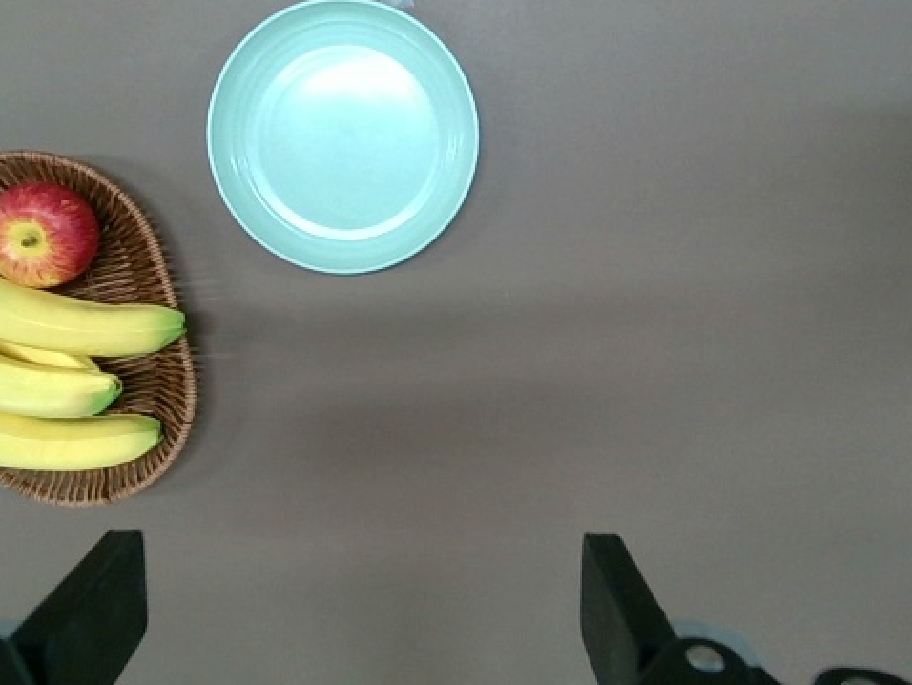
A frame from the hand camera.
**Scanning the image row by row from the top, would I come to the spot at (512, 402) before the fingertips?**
yes

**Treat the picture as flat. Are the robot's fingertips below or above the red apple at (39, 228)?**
below

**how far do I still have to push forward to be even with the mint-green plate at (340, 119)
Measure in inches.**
15.7 in

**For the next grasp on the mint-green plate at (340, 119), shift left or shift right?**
left

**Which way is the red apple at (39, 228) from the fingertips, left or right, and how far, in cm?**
left by 24.8 cm

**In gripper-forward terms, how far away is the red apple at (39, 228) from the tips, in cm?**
35.0 cm

